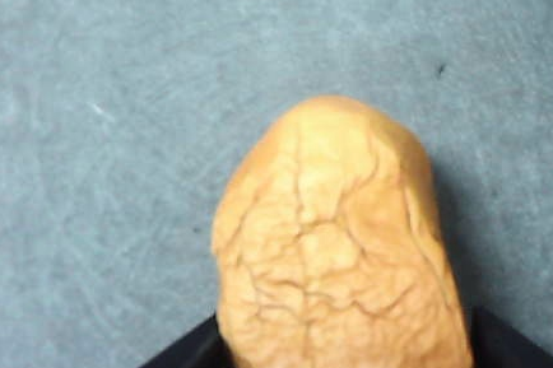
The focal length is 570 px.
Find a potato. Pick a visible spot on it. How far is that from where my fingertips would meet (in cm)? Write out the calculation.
Where the fingertips would meet: at (353, 329), depth ≈ 12.3 cm
Potato: at (339, 310), depth ≈ 9.9 cm
Ahead = object depth - fingertip depth = 9.9 - 12.3 = -2.4 cm
Right of the fingertips ≈ -0.3 cm
Down from the fingertips ≈ -0.9 cm
Total distance = sqrt(ahead^2 + right^2 + down^2) = sqrt((-2.4)^2 + (-0.3)^2 + (-0.9)^2) = 2.6 cm
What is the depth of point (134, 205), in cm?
16.3
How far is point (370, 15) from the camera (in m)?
0.173
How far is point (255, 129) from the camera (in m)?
0.166
